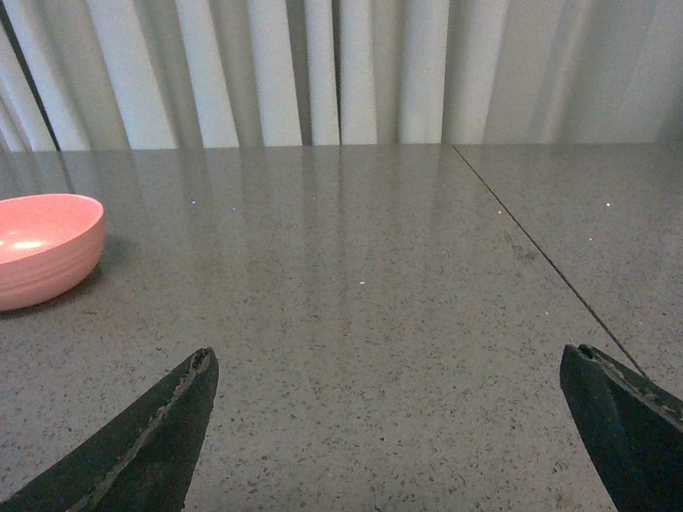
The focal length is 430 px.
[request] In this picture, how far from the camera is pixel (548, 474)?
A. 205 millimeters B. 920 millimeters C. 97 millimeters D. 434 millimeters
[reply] A. 205 millimeters
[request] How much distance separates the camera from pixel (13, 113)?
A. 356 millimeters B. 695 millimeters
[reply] B. 695 millimeters
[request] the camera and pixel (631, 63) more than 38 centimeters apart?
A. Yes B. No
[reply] A. Yes
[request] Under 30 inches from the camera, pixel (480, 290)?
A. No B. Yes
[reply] B. Yes
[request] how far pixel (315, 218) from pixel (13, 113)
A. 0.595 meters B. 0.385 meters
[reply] A. 0.595 meters
